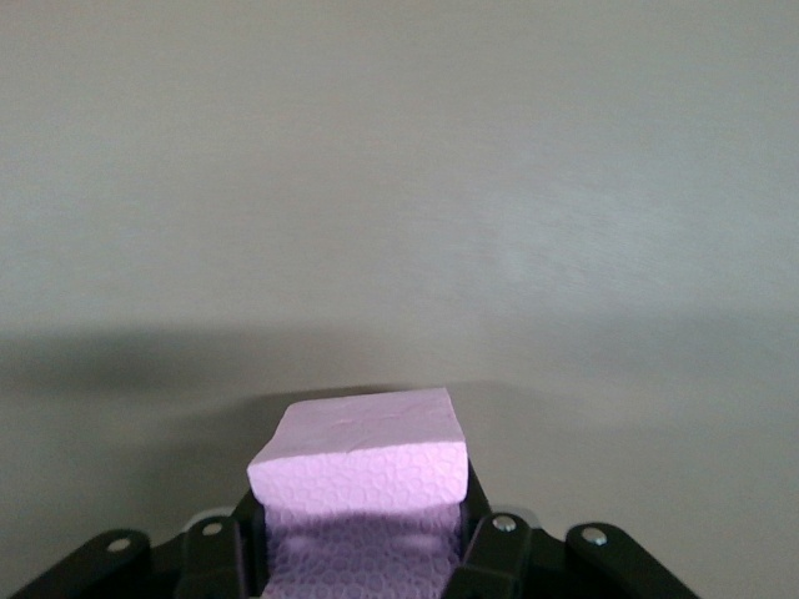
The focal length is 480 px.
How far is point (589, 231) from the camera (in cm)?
24.0
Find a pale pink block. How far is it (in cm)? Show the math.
Location: (383, 452)
Edges: (249, 466), (464, 447)
Size in pixels = √((464 - 249)² + (466 - 447)²) = 216 px
Real size ≈ 5.7 cm
Depth = focal length · real size / size in pixels = 480 · 5.7 / 216 = 12.7 cm
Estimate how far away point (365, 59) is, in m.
0.234
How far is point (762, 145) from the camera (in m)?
0.244
